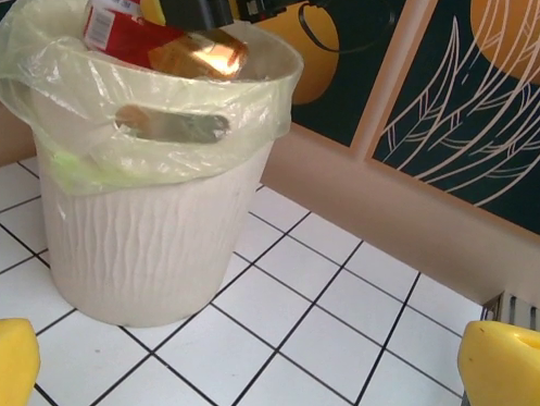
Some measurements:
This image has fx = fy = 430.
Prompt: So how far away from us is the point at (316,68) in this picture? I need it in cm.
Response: The point at (316,68) sits about 73.1 cm away.

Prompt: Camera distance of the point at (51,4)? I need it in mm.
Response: 397 mm, roughly.

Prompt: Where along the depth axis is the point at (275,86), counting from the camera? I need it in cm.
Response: 34.6 cm or so.

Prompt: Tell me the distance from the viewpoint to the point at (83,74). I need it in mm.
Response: It's 283 mm away.

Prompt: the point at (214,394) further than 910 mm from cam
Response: No

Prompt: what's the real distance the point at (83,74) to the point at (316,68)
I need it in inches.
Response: I get 20.2 in.

